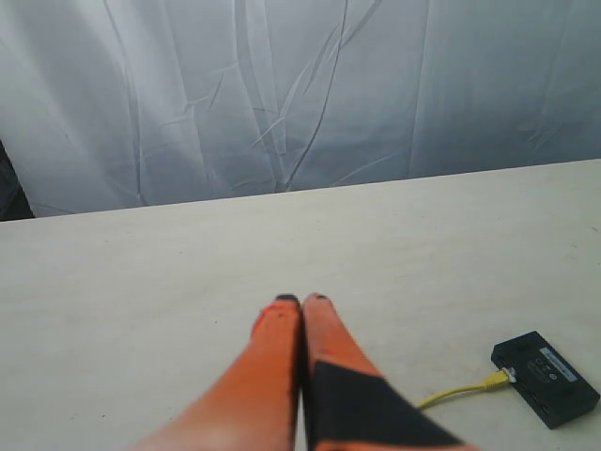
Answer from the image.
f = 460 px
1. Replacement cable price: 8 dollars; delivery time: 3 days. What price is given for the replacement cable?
The replacement cable is priced at 8 dollars.
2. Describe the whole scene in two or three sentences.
A pale, flat surface stretches across the view, with a wrinkled grey-blue sheet hanging behind it. Blurry orange and dark gripper fingers reach in from the bottom edge. At the lower right sits a small black device with a yellow cable plugged into it.
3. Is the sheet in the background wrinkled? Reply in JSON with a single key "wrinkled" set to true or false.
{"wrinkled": true}
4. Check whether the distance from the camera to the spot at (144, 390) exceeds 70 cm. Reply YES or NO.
NO
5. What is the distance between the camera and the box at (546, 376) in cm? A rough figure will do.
About 44 cm.
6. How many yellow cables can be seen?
There is one yellow cable in view.
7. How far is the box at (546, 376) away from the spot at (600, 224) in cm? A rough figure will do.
About 34 cm.
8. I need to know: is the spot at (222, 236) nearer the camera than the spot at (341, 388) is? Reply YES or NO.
NO
